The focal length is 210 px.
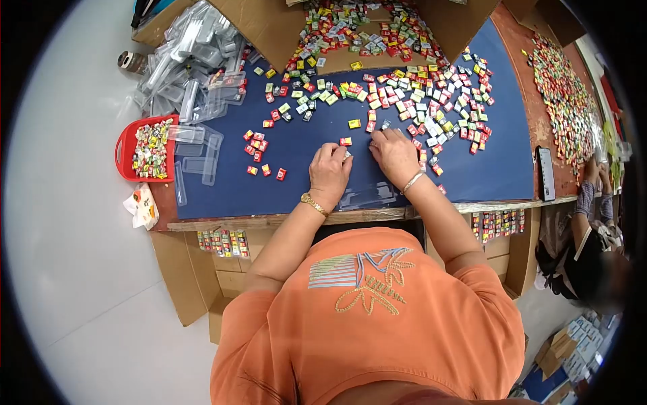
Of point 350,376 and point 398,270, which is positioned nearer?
point 350,376

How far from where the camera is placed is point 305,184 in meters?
0.48

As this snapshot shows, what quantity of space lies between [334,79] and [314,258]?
0.40 m

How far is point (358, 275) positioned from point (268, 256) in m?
0.19

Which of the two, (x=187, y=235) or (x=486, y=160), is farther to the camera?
(x=187, y=235)

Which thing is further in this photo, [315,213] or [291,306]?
[315,213]

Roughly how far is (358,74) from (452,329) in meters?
0.52

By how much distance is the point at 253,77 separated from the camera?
0.45 meters

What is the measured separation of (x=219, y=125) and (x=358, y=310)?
54.0cm

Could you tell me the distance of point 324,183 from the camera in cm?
39.7

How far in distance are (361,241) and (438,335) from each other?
221mm

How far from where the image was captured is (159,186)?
54.8cm

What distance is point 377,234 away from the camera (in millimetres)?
379

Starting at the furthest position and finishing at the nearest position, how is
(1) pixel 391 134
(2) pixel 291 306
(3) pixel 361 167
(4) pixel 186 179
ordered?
(4) pixel 186 179 > (3) pixel 361 167 > (1) pixel 391 134 > (2) pixel 291 306

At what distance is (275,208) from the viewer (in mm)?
504

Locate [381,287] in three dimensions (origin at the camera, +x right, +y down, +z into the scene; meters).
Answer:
(0.072, 0.094, 0.228)

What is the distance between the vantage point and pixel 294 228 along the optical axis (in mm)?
384

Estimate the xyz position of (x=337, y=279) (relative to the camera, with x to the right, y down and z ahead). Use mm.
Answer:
(20, 87, 246)

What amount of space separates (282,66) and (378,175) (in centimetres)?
36.5

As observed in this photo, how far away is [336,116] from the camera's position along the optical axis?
0.44 metres

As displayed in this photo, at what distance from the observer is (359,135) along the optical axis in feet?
1.44

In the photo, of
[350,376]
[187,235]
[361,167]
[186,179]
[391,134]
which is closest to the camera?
[350,376]

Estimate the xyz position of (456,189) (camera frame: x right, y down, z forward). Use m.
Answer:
(0.317, -0.047, 0.412)
